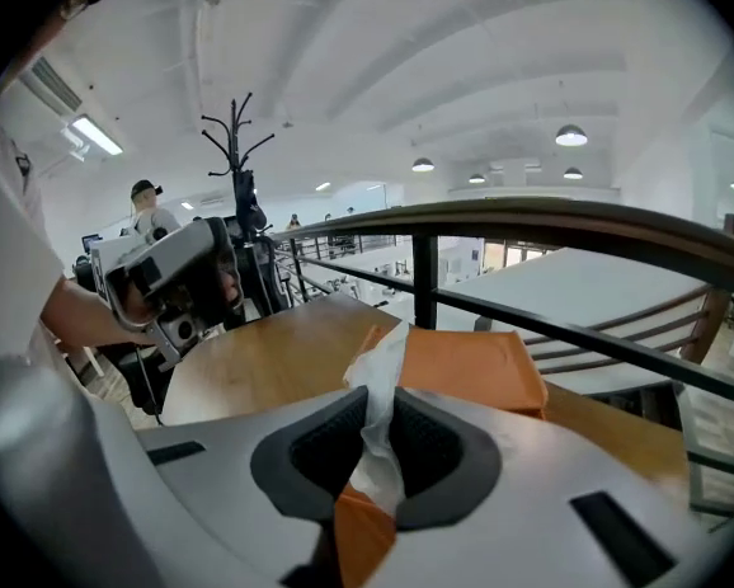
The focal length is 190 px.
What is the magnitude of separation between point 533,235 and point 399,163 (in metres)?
7.113

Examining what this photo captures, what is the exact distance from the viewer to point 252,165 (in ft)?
16.817

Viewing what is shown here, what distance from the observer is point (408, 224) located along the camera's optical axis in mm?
476

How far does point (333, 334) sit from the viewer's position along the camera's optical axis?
49.4 centimetres

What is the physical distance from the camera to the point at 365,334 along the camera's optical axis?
48.4 cm

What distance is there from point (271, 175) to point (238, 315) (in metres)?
6.655

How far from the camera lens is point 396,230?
0.525 metres

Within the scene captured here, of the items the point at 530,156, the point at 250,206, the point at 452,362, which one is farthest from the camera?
the point at 530,156

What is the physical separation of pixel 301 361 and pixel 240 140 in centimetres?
617.4

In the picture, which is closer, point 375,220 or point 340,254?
point 375,220

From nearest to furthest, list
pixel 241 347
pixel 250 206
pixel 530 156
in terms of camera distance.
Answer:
pixel 241 347 → pixel 250 206 → pixel 530 156

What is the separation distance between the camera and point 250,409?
0.937ft

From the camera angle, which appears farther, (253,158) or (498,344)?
(253,158)

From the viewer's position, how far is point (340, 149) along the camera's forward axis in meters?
5.164

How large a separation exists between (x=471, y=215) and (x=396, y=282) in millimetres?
354

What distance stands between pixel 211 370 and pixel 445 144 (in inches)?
290.89

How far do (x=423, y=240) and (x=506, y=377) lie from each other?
1.257 feet

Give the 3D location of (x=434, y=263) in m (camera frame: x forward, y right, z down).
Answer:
(0.511, 0.188, -0.085)

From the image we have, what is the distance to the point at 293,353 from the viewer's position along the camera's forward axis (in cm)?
43.3

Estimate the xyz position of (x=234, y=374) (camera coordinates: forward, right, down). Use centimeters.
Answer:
(37.5, -30.3, 18.0)

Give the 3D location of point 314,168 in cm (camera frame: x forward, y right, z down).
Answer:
(563.2, -178.2, -413.8)

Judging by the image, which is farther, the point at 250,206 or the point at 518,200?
the point at 250,206

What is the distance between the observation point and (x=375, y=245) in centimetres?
662.5
